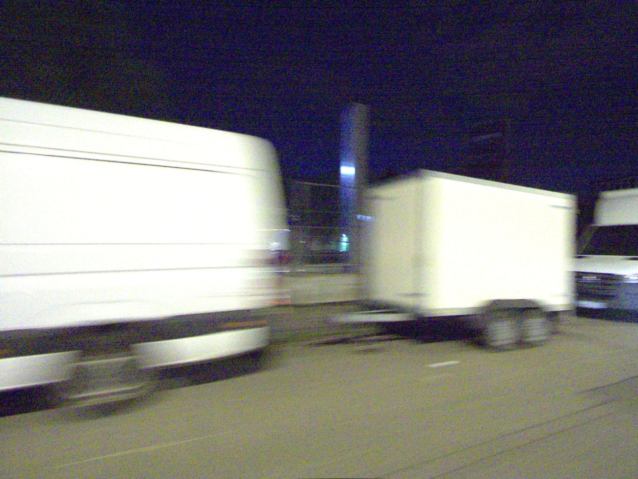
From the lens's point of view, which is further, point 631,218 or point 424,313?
point 631,218

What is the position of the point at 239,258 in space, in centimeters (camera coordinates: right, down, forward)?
(-79, 18, 399)

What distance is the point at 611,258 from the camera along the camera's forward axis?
8036 mm

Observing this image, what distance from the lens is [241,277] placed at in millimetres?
3995

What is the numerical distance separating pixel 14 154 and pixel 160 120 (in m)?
1.17

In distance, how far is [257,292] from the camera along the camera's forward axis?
13.4 ft

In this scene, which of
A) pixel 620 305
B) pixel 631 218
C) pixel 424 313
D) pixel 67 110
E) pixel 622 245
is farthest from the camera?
pixel 622 245

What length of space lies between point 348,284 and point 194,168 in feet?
18.9

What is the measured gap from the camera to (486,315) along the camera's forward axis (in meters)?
5.45

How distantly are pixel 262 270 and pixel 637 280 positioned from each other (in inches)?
310

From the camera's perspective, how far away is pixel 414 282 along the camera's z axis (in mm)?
5405

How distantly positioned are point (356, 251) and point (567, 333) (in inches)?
237

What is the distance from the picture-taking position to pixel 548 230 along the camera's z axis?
6277mm

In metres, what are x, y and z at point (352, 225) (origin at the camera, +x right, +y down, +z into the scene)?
(0.99, -0.40, 11.55)

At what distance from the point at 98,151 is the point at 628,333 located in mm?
8449

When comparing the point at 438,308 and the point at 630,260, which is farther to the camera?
the point at 630,260

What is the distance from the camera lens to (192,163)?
3917 mm

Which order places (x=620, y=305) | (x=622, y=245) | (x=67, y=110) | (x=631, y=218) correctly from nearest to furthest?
(x=67, y=110) < (x=620, y=305) < (x=631, y=218) < (x=622, y=245)

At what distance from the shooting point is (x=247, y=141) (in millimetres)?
4240

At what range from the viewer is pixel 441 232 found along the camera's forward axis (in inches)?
211

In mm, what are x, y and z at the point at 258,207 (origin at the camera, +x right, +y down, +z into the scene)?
(-624, -317, 4159)

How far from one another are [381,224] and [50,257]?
4318mm
